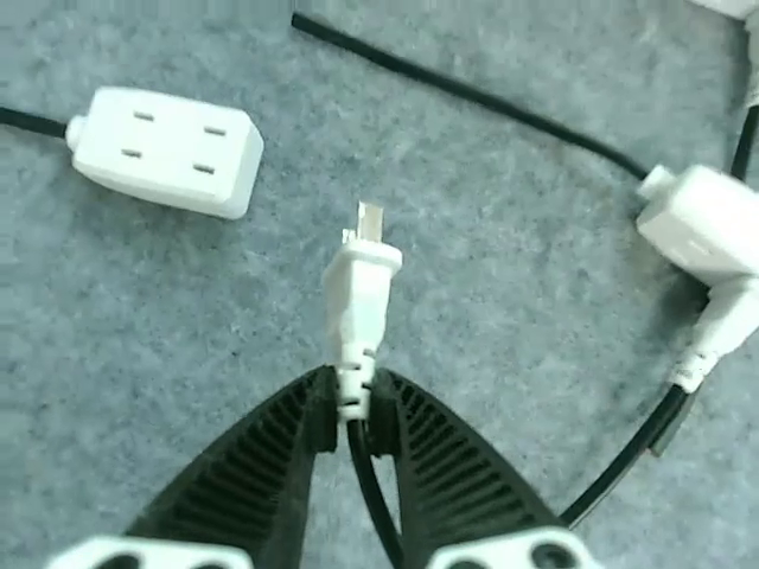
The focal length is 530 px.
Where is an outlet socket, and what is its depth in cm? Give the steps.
Location: (165, 147)
Edges: (68, 129), (256, 168)
Span in pixels = sqrt((256 - 68)**2 + (168 - 129)**2) = 192 px
Actual span ~ 5.7 cm
Depth = focal length * actual span / span in pixels = 530 * 5.7 / 192 = 15.7 cm
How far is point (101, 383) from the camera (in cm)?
15.9
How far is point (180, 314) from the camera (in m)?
0.165
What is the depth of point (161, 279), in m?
0.166
